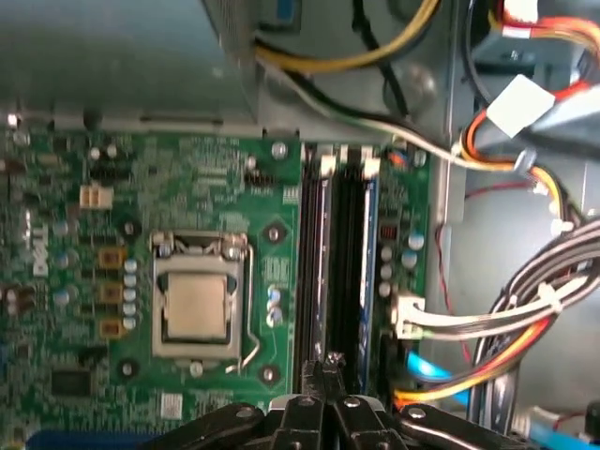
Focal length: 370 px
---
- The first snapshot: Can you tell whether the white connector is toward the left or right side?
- right
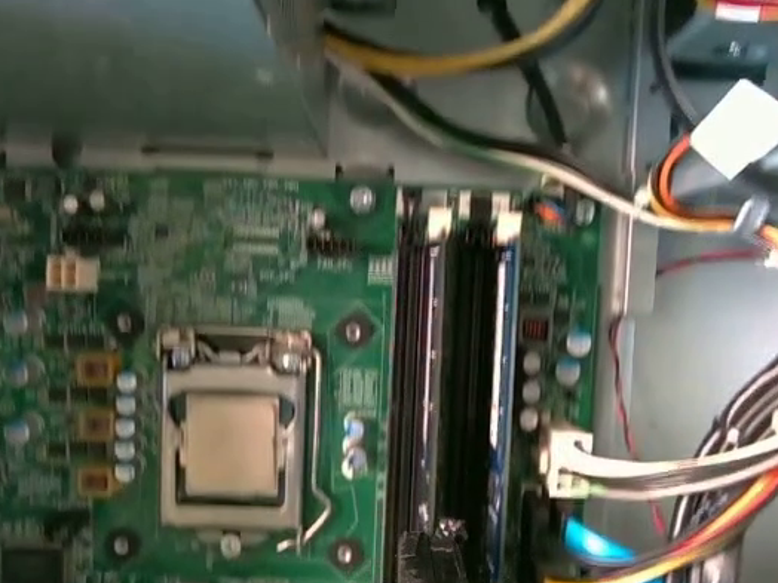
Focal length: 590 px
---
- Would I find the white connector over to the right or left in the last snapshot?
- right
